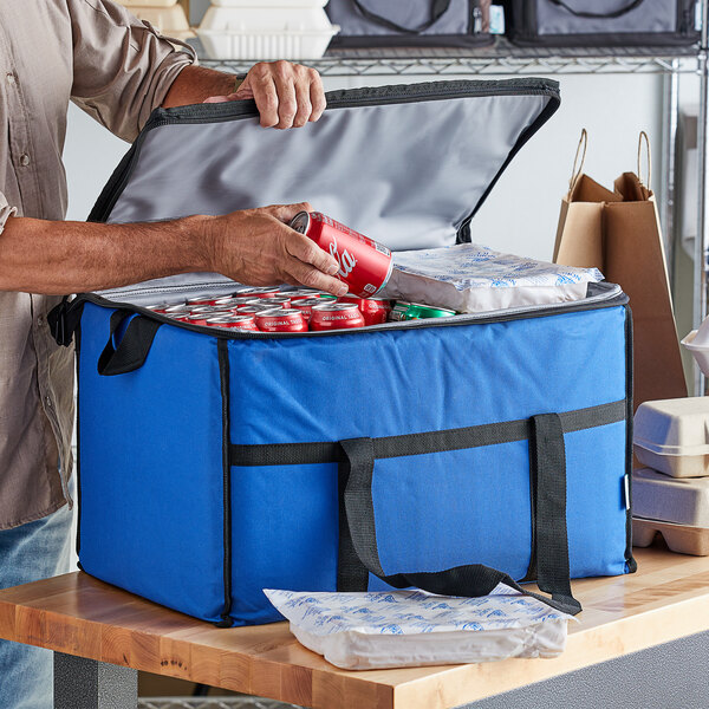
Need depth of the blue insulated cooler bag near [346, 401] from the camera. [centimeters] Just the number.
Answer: 191.1
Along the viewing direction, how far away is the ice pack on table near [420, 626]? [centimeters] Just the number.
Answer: 180.4
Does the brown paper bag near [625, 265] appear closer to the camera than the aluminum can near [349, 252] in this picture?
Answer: no
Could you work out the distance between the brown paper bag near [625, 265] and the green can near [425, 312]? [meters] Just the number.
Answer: 0.625
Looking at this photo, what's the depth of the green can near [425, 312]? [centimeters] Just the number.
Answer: 209.9
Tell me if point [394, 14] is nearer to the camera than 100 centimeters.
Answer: no
